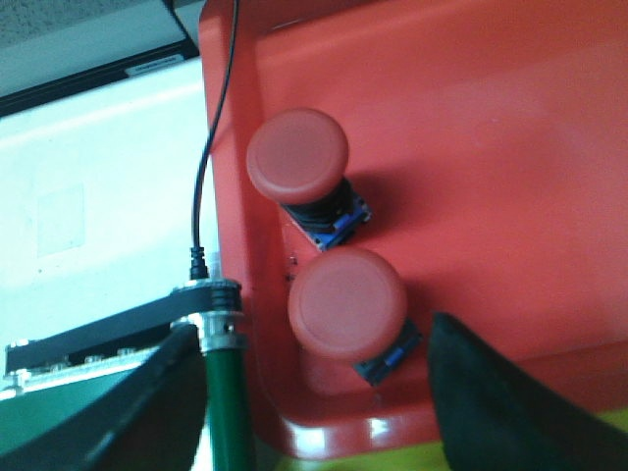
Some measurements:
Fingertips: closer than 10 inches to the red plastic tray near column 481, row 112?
yes
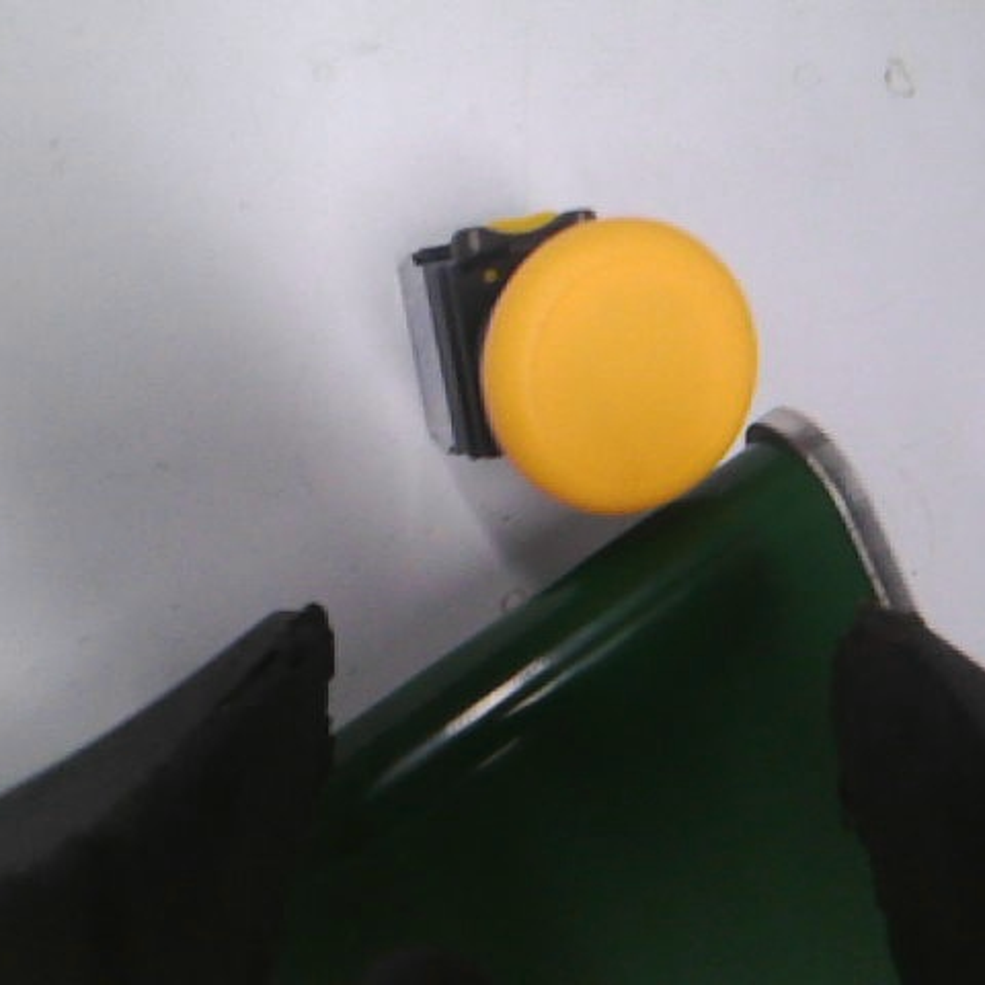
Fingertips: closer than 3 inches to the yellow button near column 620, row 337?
yes
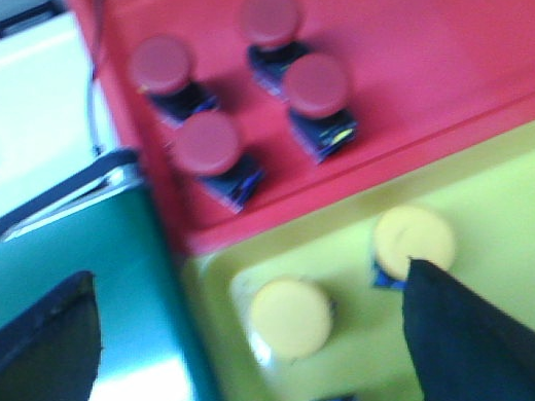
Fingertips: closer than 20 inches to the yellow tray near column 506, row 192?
yes
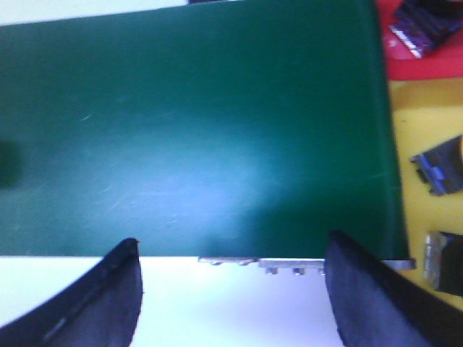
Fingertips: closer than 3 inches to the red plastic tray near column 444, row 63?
no
